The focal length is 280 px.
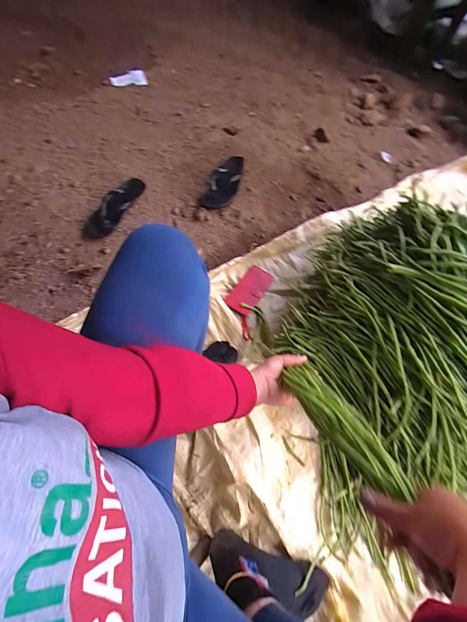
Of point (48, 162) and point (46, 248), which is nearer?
point (46, 248)

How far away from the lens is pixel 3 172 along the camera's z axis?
40.22 inches

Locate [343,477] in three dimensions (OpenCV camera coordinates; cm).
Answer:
(24.0, 36.4, 60.9)

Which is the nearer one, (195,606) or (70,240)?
(195,606)

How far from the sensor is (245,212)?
982 mm

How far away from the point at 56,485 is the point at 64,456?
0.059 ft

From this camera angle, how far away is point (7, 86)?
124.0 centimetres

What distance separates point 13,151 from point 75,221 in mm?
516

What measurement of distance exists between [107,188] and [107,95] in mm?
651

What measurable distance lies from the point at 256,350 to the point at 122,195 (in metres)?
0.706

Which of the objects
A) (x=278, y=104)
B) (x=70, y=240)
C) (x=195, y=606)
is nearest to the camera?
(x=195, y=606)

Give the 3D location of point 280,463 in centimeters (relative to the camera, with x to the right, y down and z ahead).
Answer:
(10.6, 34.4, 63.1)

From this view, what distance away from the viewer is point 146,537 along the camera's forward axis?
276mm

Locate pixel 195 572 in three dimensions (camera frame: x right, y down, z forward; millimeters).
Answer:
(-52, 357, 381)

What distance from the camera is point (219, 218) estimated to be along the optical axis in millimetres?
951

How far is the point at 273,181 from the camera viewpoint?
3.330 ft

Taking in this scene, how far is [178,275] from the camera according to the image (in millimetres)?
393

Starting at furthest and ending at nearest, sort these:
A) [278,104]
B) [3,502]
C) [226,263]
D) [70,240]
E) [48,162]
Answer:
[278,104], [48,162], [70,240], [226,263], [3,502]

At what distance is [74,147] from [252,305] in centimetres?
96.2

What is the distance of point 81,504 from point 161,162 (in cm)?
115.5

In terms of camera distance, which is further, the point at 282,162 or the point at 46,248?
the point at 282,162

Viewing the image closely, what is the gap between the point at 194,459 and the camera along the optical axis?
630 millimetres

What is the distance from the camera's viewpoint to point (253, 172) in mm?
1032
